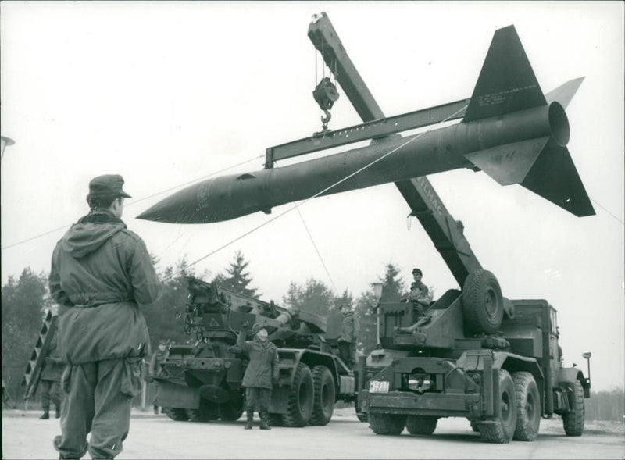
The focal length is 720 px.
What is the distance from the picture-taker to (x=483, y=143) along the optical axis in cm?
748

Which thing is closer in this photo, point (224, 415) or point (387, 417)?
point (387, 417)

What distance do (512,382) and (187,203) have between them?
4.88 metres

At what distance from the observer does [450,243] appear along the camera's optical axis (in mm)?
10680

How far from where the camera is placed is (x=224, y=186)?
8781 mm

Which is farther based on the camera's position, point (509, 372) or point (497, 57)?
point (509, 372)

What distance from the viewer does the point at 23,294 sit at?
14.9 m

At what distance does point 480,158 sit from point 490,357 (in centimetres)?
300

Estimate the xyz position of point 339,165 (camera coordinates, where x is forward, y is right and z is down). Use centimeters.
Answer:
(828, 31, -74)

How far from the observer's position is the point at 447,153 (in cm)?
762

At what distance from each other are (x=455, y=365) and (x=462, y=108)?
3556 mm

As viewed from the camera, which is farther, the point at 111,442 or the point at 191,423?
the point at 191,423

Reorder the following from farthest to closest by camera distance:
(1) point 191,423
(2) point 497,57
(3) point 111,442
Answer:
1. (1) point 191,423
2. (2) point 497,57
3. (3) point 111,442

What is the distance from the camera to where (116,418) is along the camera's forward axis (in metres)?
3.39

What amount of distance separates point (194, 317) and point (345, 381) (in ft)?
12.6

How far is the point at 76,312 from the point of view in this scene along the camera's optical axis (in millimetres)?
3498

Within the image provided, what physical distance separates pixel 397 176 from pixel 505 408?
3.69 metres

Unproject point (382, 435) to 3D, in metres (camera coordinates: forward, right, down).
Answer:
(10.02, 0.97, 2.84)

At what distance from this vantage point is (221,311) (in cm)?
1162

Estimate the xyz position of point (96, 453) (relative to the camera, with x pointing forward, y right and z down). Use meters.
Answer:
(3.29, -0.98, 1.02)

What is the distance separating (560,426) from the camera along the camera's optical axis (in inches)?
595

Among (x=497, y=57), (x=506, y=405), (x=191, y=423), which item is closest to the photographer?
(x=497, y=57)

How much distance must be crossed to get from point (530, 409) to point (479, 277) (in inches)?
78.6
